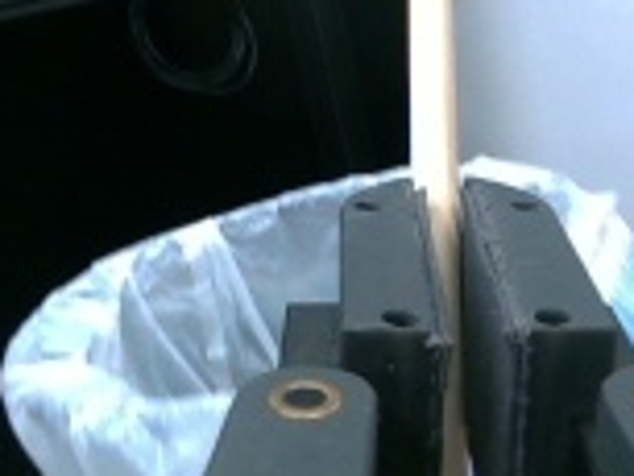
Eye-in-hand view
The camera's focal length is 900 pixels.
**Question:** Estimate how far from the lens the spot at (582, 126) is.
**Answer:** 1.71 m

**Question:** Quick sanity check: the spot at (176, 14) more than 0.8 m out from the camera?
**Answer:** Yes

**Question:** Measure the straight-line distance from the spot at (118, 146) to the spot at (399, 142).
**Answer:** 0.56 m

**Question:** What's the camera's distance to the spot at (64, 391)?
**Answer:** 0.29 m

**Question:** What is the Euclidean distance between the spot at (64, 391) and the spot at (607, 130)?
**Answer:** 1.54 m

